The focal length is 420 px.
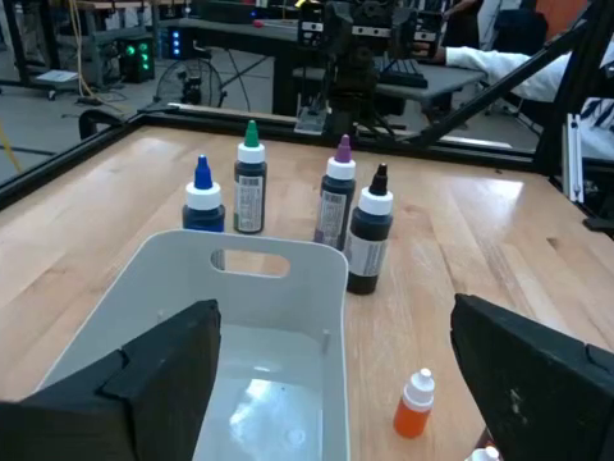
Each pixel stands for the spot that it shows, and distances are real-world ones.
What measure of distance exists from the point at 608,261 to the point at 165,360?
545 mm

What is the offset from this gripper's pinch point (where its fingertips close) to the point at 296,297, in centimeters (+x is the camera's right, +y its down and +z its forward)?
(-1.5, 2.9, 19.3)

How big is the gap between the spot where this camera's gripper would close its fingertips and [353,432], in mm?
173

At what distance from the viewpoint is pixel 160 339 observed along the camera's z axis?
7.8 cm

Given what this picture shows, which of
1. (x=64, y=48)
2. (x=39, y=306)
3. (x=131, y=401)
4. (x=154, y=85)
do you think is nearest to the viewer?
(x=131, y=401)

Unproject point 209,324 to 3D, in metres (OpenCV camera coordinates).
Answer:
(-0.022, 0.021, 0.093)

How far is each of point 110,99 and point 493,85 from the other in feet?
12.308

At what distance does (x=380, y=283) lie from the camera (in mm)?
392

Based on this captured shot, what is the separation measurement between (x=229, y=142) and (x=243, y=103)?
303.8 centimetres

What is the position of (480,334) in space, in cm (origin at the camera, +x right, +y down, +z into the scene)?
(3.8, 2.3, 9.1)

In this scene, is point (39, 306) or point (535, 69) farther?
point (535, 69)

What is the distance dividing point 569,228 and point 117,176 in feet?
1.942

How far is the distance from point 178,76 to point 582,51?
336.7cm

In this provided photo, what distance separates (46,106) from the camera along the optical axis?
3441 millimetres

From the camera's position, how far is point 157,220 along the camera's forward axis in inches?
17.48

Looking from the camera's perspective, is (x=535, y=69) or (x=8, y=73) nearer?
(x=535, y=69)

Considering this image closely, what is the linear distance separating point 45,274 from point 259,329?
0.193 metres

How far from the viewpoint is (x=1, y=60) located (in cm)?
421.6

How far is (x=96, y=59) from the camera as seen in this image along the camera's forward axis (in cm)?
385.3

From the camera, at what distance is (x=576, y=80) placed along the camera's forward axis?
0.640 meters

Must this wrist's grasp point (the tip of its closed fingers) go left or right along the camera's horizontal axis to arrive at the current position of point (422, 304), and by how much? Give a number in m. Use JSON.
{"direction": "right", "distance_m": 0.096}

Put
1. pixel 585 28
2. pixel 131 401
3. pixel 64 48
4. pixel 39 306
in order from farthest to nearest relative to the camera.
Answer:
pixel 64 48 → pixel 585 28 → pixel 39 306 → pixel 131 401

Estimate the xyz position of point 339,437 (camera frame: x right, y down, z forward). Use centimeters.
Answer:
(1.6, 10.0, 19.8)

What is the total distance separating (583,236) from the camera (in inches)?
20.69

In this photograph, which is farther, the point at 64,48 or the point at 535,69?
the point at 64,48

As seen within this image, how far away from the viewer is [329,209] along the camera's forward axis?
1.343 ft

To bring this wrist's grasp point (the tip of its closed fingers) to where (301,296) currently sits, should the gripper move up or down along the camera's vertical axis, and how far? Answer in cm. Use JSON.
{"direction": "down", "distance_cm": 2.8}
